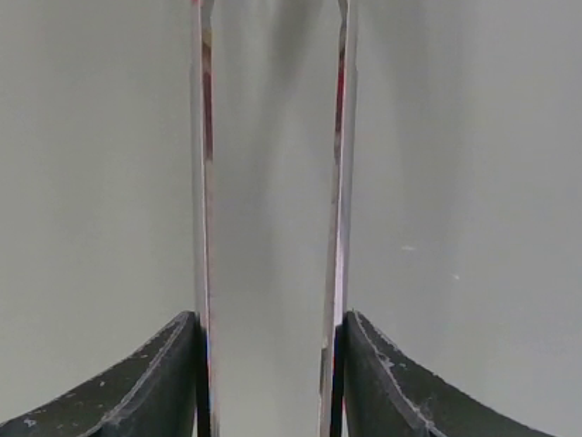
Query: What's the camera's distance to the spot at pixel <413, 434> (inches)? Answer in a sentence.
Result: The camera depth at the spot at pixel <413, 434> is 2.9 inches.
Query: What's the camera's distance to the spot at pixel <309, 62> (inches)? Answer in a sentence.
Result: The camera depth at the spot at pixel <309, 62> is 8.4 inches.
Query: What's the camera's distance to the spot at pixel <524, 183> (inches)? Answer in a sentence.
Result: The camera depth at the spot at pixel <524, 183> is 8.5 inches.
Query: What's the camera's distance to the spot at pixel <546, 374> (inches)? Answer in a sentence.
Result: The camera depth at the spot at pixel <546, 374> is 8.8 inches.
